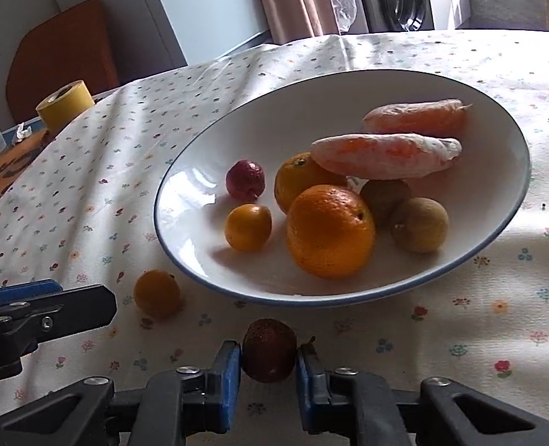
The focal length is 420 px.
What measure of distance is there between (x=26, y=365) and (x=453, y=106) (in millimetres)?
299

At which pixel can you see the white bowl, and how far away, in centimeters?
(179, 245), 20.4 centimeters

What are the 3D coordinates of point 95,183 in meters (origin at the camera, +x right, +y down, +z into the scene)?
(-0.152, -0.035, 0.338)

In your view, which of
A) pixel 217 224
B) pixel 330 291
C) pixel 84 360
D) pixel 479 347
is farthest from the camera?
pixel 217 224

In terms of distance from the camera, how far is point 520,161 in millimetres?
176

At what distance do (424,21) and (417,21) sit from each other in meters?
0.10

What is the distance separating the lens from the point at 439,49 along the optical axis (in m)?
0.39

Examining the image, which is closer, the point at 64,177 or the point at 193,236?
the point at 193,236

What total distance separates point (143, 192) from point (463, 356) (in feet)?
0.82

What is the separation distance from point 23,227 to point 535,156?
0.42 meters

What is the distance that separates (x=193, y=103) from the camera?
17.16 inches

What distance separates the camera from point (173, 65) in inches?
39.89

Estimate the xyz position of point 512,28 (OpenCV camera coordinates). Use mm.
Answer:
(1467, -1228, 2136)

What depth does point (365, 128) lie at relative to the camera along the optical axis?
26.5 centimetres

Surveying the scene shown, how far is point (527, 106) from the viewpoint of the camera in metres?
0.27

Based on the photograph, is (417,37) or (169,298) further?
(417,37)

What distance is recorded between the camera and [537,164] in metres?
0.22

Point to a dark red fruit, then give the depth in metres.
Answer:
(268, 350), 0.127 metres

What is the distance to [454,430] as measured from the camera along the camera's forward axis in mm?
64
